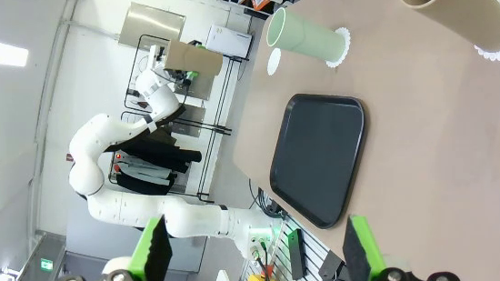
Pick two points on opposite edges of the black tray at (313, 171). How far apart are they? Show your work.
Real span ≈ 26.5 cm
Opposite edges: (302, 213), (331, 96)
Span in pixels = √((331 - 302)² + (213 - 96)²) = 121 px
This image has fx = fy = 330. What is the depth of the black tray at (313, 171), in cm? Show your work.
Distance from the camera = focal length × real span / span in pixels = 330 × 26.5 / 121 = 72.3 cm
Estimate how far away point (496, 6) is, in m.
0.271
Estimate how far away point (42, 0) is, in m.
3.029
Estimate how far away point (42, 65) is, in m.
3.552
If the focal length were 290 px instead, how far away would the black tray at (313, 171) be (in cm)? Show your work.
Distance from the camera = focal length × real span / span in pixels = 290 × 26.5 / 121 = 63.5 cm
